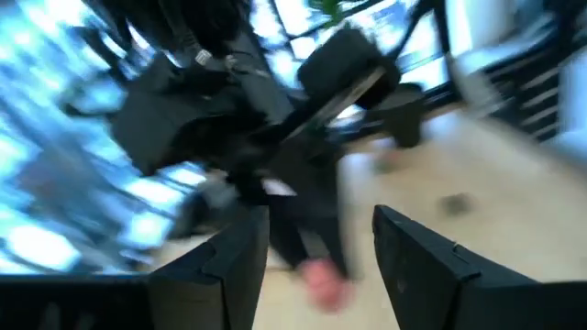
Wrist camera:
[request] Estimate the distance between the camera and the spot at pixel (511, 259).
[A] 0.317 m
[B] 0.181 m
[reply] A
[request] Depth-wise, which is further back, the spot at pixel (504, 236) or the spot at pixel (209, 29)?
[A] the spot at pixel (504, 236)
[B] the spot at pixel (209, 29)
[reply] A
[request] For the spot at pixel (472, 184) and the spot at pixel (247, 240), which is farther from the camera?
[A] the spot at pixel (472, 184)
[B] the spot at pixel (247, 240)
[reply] A
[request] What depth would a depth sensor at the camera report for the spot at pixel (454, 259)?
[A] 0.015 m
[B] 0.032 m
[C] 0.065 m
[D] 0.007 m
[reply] C
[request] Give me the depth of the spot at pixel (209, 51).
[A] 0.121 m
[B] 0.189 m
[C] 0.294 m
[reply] B
